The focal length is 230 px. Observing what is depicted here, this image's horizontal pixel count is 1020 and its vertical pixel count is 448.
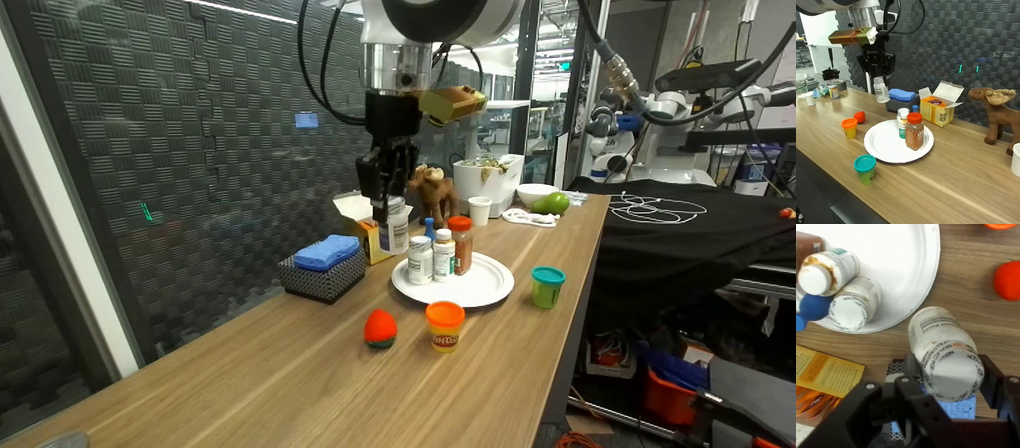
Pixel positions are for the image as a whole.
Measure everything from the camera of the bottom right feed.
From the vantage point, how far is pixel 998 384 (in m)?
0.132

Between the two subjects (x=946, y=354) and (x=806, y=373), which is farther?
(x=806, y=373)

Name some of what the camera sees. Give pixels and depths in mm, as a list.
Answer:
- white pill bottle (939, 328): 163 mm
- small blue bottle (813, 307): 231 mm

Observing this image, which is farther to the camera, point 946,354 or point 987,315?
point 987,315

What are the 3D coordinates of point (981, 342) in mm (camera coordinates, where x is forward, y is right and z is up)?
(336, 107, -10)

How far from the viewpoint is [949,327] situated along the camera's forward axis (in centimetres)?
16.5

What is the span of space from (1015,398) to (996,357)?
25.8cm

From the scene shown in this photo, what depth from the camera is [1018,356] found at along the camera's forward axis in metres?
0.343

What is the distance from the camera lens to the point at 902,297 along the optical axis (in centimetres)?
30.0

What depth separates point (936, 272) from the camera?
0.964 ft

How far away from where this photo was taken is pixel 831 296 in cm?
25.2

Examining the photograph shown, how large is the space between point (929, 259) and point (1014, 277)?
0.318 feet

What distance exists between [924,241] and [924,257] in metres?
0.017

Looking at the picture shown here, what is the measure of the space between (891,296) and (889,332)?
0.056 metres

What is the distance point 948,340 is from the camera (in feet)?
0.489

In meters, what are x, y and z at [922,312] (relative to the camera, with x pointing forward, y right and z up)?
(0.203, 0.013, 0.021)

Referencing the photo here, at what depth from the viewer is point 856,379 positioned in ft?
1.063

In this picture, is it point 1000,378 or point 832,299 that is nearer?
point 1000,378
